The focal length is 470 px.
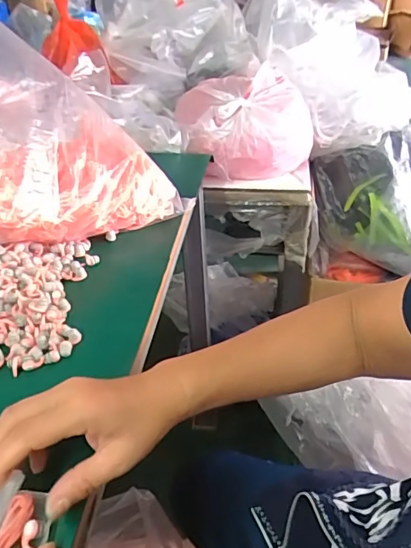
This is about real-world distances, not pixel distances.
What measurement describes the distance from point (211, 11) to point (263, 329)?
764 millimetres

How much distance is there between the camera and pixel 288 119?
79.6 centimetres

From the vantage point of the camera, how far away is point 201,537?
22.86 inches

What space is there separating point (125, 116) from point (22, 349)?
505mm

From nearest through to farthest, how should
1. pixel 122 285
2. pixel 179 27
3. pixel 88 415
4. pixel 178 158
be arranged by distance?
pixel 88 415, pixel 122 285, pixel 178 158, pixel 179 27

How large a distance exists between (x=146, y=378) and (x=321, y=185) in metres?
0.65

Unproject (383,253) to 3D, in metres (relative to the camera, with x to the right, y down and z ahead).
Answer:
(0.353, -0.041, 0.916)

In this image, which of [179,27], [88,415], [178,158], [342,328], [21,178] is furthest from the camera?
[179,27]

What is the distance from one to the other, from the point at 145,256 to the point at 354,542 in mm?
371

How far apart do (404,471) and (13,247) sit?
0.68 metres

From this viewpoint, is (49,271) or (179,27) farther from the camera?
(179,27)

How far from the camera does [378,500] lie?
44.3 cm

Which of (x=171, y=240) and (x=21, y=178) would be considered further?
(x=171, y=240)

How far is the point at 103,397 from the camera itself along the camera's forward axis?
328 mm

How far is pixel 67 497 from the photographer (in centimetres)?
31.0

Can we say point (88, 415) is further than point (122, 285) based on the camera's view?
No

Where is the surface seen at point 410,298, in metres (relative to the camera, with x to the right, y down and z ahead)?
(0.149, 0.017, 0.337)

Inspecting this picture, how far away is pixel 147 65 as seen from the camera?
3.018ft

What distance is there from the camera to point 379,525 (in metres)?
0.41

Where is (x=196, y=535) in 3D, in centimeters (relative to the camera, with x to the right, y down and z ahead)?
(-1.0, 32.0, 58.5)

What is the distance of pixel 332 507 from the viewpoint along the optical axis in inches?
17.29

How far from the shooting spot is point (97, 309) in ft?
1.79

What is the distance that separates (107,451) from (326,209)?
718mm
